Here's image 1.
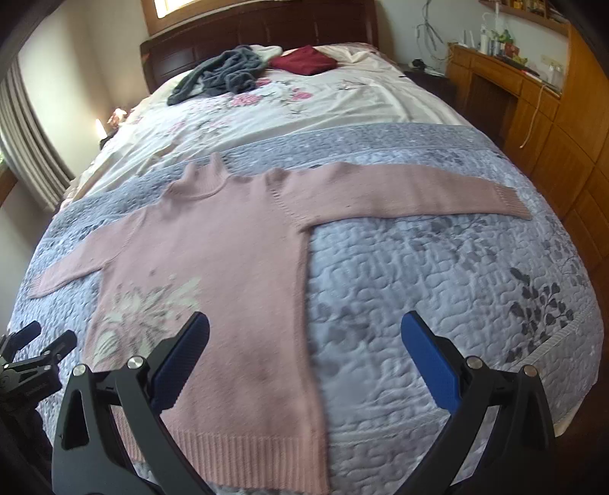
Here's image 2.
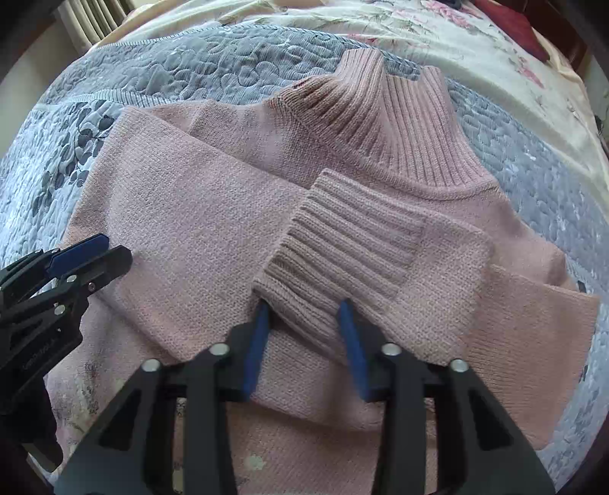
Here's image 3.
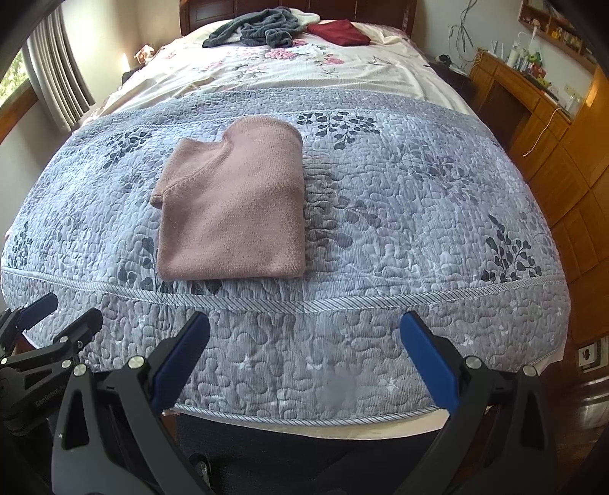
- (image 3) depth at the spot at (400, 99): 57.7 cm
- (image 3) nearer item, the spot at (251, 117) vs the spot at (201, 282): the spot at (201, 282)
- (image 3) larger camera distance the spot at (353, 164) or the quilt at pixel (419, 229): the spot at (353, 164)
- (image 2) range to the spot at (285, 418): 10.7 cm
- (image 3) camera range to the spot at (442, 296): 29.1 cm
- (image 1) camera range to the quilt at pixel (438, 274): 28.5 cm
